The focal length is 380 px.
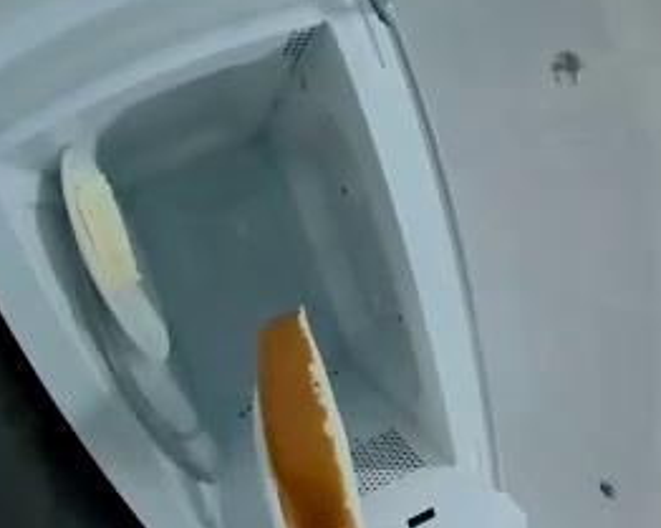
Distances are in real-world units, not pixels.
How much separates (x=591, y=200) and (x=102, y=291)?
3306 mm

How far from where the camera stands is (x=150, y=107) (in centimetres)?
25.0

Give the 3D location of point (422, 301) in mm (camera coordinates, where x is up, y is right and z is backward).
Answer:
(-20, 51, -211)

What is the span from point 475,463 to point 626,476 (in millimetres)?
4021

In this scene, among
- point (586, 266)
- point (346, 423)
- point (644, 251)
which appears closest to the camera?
point (346, 423)

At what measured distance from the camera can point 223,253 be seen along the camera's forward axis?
42.3cm

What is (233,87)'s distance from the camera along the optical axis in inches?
9.94

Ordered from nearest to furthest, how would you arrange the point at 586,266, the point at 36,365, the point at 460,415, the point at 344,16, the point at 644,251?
the point at 36,365 < the point at 344,16 < the point at 460,415 < the point at 644,251 < the point at 586,266

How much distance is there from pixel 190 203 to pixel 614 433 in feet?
13.031

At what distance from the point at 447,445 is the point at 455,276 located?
0.387ft

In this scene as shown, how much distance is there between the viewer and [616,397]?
2.804 meters

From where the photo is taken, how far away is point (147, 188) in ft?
1.282

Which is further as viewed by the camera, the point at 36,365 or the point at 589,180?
the point at 589,180

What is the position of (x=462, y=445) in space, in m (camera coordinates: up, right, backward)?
(-0.118, 0.092, -0.231)

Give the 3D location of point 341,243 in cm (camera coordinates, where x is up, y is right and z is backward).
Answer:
(2.0, 1.1, -37.9)

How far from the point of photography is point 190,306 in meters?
0.411

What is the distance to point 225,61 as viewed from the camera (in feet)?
0.612

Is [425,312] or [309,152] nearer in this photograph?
[425,312]

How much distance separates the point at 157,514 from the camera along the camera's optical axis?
176 millimetres

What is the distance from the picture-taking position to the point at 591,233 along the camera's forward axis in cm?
277.7

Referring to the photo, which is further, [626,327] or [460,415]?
[626,327]

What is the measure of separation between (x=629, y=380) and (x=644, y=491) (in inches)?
43.53

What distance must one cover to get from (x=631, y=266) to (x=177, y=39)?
10.758ft
